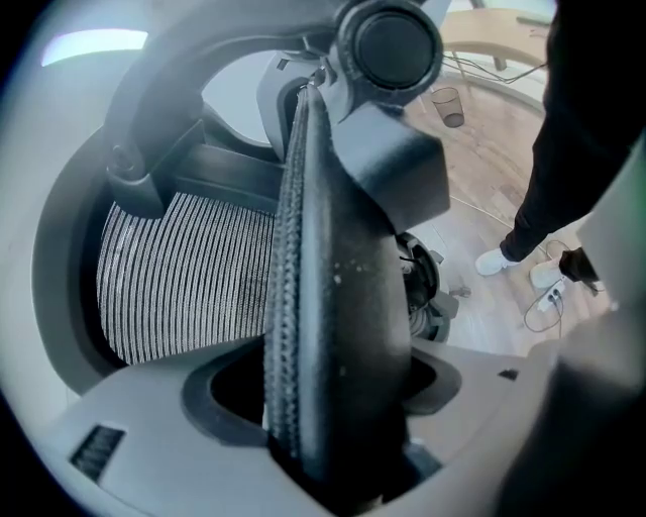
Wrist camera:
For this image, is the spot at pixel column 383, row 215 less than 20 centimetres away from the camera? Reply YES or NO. YES
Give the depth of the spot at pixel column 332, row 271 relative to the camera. about 6.1 centimetres
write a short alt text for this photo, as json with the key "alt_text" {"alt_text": "a fisheye view past grey and black gripper parts, with a person in dark trousers and white shoes standing on a wooden floor"}
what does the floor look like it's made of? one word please wood
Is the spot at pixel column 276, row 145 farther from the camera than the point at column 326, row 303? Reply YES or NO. YES
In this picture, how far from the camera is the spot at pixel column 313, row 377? about 4.8 centimetres
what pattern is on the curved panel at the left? thin black and white stripes
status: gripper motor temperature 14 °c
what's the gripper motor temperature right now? the gripper motor is at 14 °c.
